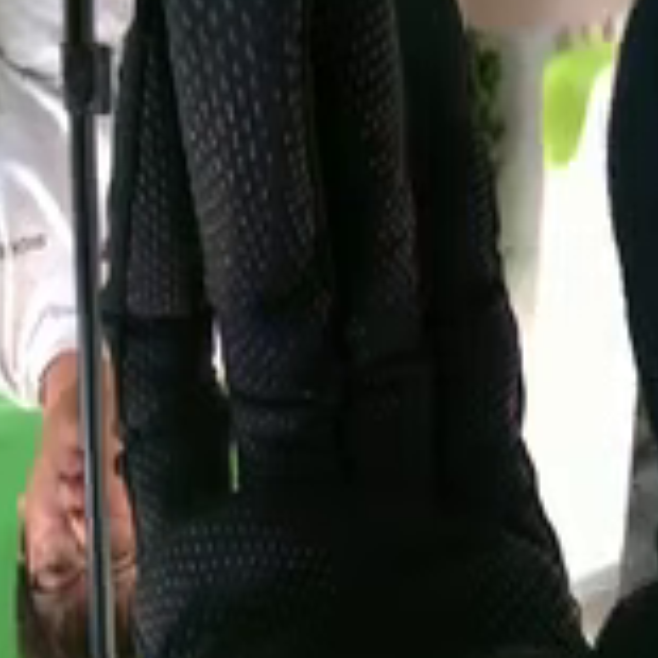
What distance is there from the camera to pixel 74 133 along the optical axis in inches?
14.48

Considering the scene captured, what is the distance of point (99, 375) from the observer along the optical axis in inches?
15.89

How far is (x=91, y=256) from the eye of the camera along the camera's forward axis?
1.252ft

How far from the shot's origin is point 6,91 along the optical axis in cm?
59.1

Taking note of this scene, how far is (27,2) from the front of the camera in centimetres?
57.7

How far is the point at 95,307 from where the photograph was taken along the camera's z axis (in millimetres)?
391

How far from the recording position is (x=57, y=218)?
0.63 metres

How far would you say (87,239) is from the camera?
0.38 metres

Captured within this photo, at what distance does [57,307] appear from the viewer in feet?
2.16
